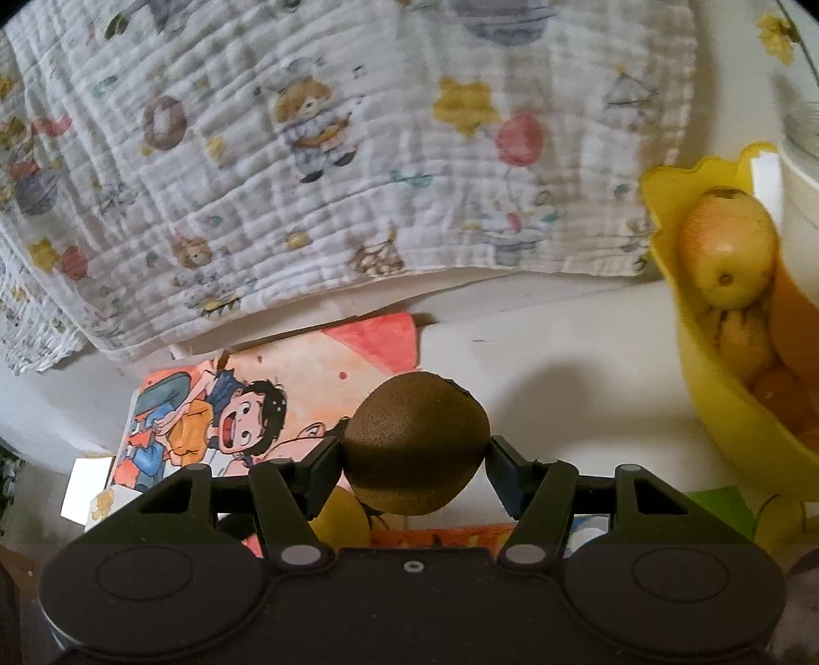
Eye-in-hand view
Input: If a pan meant to centre the yellow bowl seen at (x=727, y=409) went the wrong way, which edge of the view would the yellow bowl seen at (x=727, y=409) drift toward, right or left?
Output: right
Input: Sweeping your eyes across the image from left to right, which do you reach first, the apple seen at (x=727, y=251) or the brown kiwi seen at (x=415, y=445)?
Output: the brown kiwi
Input: In photo terms, if a rope tied to the yellow bowl seen at (x=727, y=409) is pulled rightwards, does the yellow bowl seen at (x=727, y=409) move away from the centre or toward the centre?
Output: away from the centre
Input: After rotating the photo 90 degrees clockwise, is the brown kiwi seen at (x=415, y=445) lower or higher than the apple seen at (x=727, y=251)?
Output: higher
Input: If you convert top-origin pixel y to y-up coordinates using y' = height - y, which has the larger y', the brown kiwi seen at (x=415, y=445) or the apple seen at (x=727, y=251)?
Output: the apple
